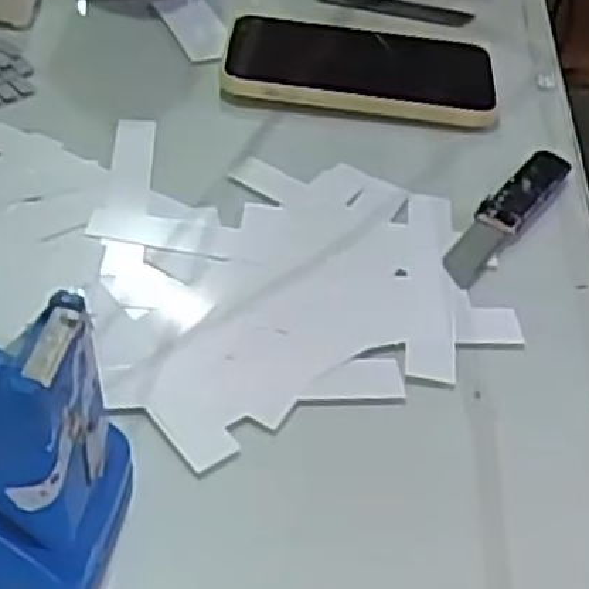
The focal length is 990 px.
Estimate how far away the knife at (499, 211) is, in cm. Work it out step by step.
Opposite edges: (560, 156), (447, 273)
Actual size across the view ≈ 8.2 cm
Apparent size = √((560 - 447)² + (273 - 156)²) = 163 px
Depth = focal length · actual size / apparent size = 990 · 8.2 / 163 = 49.8 cm
